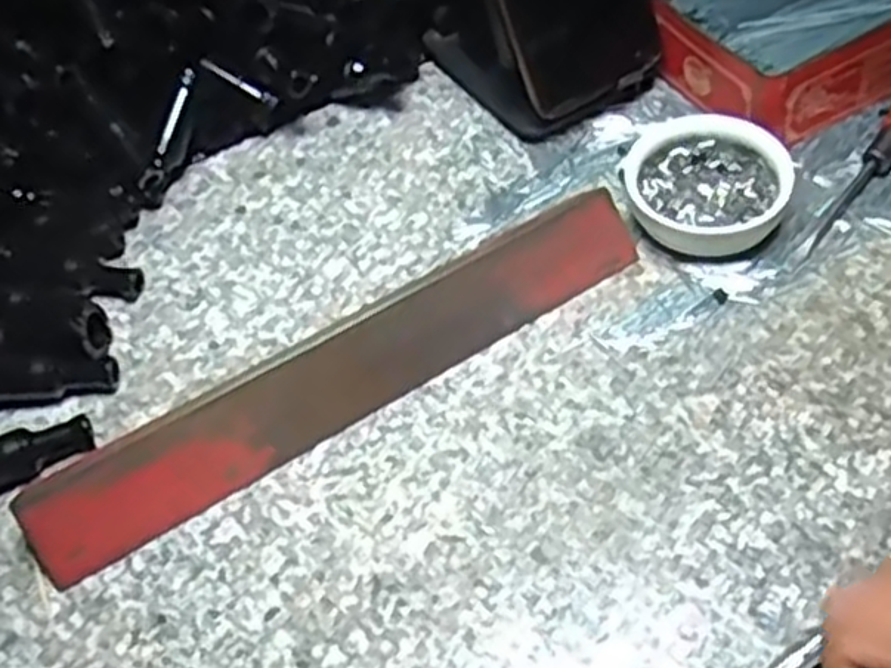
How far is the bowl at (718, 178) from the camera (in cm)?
46.2
